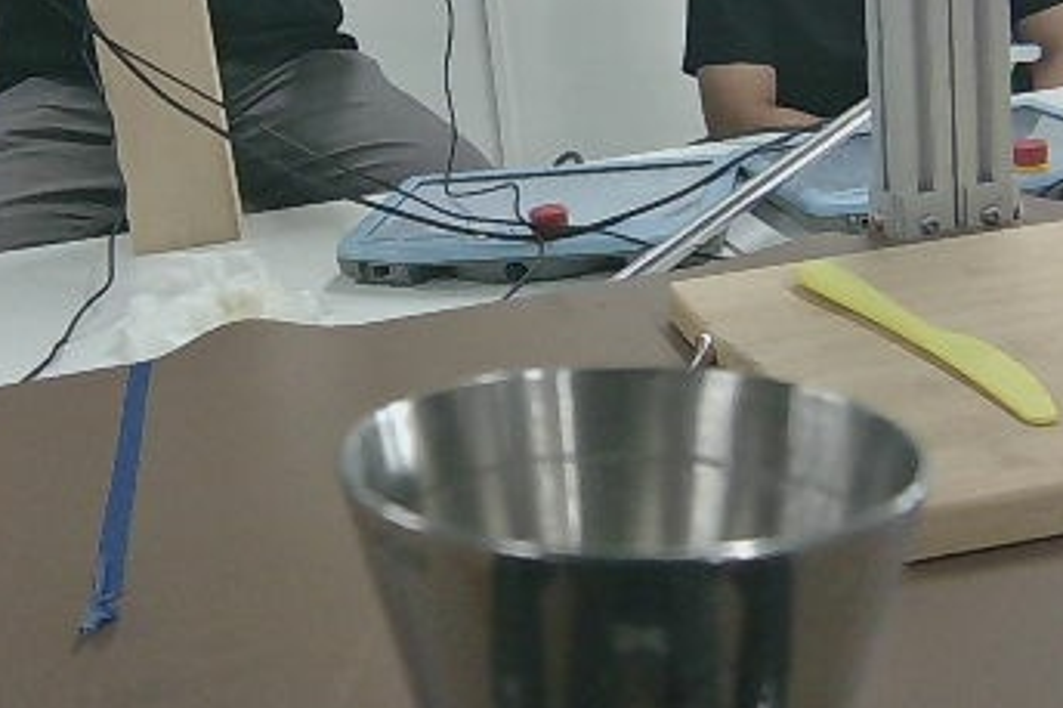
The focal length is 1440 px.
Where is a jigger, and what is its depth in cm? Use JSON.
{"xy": [635, 567], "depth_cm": 10.6}
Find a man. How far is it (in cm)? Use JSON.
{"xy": [777, 47], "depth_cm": 177.4}
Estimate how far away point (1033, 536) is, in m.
0.423
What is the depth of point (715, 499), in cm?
14.0
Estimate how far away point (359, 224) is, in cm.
116.5
